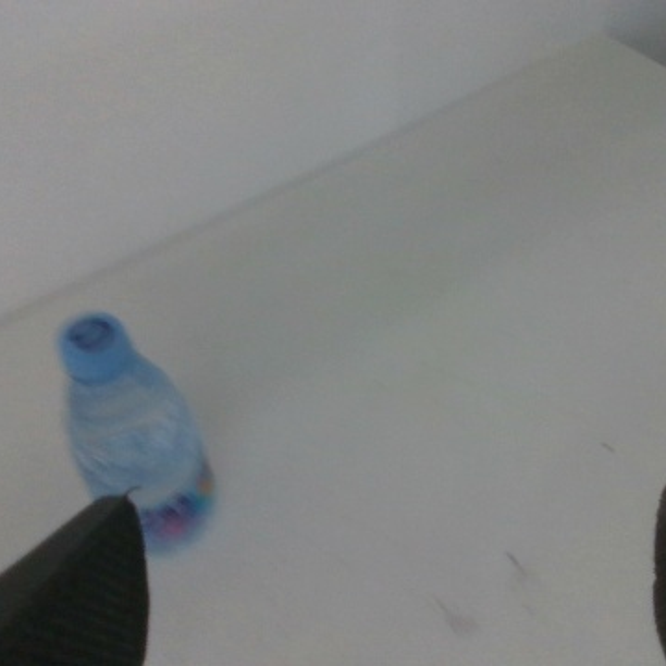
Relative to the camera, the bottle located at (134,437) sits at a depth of 17in.
